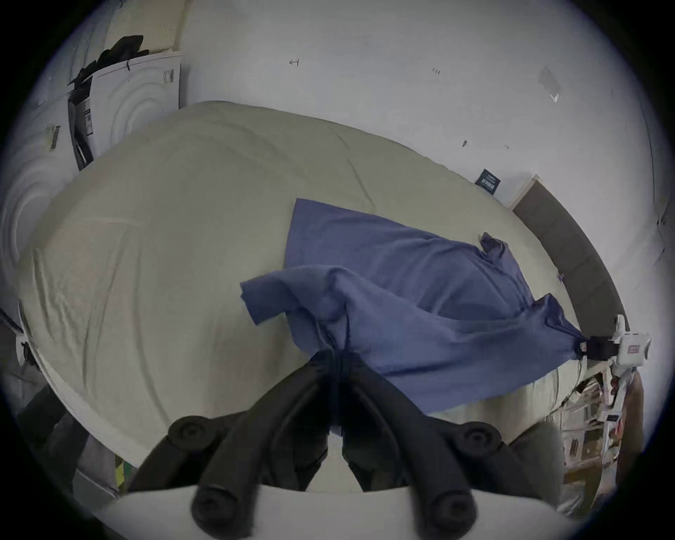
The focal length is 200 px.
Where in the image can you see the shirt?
(420, 292)

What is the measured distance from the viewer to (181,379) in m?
0.123

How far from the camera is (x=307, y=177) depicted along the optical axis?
0.349 m

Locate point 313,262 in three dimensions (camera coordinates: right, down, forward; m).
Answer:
(-0.029, -0.010, 0.237)

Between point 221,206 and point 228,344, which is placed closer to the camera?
point 228,344

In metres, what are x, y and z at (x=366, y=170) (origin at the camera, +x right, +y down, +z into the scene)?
(0.070, -0.249, 0.451)

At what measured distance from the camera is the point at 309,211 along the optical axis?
0.284 m

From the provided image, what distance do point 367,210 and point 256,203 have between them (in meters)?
0.184

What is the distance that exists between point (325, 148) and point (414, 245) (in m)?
0.372

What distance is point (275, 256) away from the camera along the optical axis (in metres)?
0.228

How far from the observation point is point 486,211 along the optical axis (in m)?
0.657

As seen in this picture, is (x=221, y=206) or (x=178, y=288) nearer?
(x=178, y=288)

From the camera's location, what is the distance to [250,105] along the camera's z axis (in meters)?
0.683

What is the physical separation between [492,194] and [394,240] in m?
1.296

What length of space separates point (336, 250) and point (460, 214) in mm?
450

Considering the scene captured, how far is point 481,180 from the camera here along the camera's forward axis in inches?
38.19

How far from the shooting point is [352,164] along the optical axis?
0.450m

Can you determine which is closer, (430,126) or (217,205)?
(217,205)
